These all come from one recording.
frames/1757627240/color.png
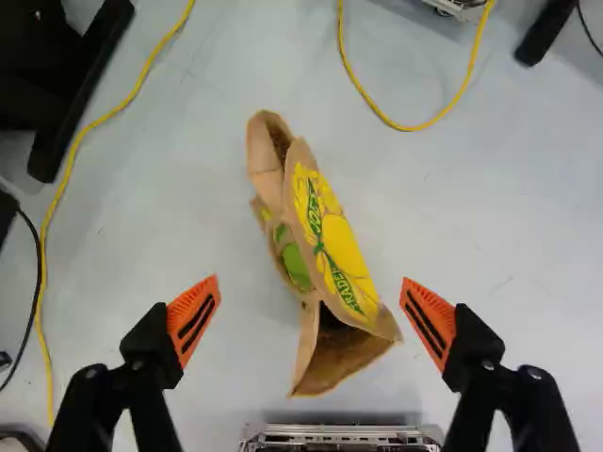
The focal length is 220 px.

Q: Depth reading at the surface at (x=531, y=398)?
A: around 0.090 m
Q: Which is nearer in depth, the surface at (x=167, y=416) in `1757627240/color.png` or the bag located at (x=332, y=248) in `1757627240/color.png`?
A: the surface at (x=167, y=416) in `1757627240/color.png`
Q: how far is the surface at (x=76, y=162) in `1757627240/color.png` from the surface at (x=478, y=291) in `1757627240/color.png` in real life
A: around 1.268 m
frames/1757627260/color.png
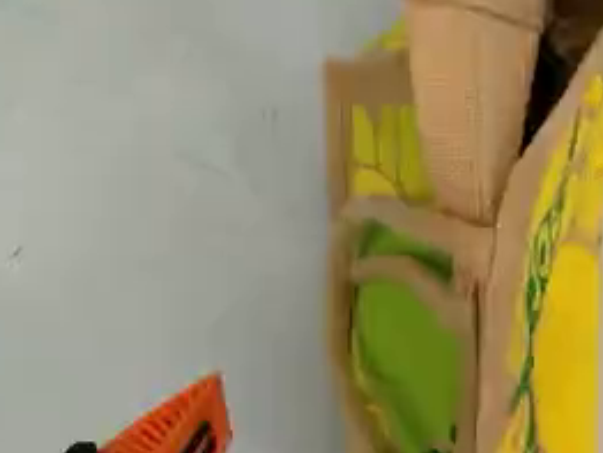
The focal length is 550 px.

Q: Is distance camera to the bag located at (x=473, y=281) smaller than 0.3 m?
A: yep
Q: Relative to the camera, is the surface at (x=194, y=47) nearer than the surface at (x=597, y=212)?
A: nope
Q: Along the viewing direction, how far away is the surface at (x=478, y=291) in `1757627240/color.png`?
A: around 0.649 m
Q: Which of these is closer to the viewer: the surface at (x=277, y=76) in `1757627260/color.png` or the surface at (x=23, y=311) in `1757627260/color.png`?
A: the surface at (x=277, y=76) in `1757627260/color.png`
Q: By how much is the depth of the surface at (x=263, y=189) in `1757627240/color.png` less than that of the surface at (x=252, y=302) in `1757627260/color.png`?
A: 0.151 m
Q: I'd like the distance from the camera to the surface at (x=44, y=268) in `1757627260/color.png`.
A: around 0.570 m
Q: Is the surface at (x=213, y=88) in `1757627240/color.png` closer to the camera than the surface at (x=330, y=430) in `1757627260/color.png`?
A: nope
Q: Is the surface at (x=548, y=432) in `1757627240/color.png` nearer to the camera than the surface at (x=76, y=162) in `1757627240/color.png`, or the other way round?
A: the surface at (x=548, y=432) in `1757627240/color.png`
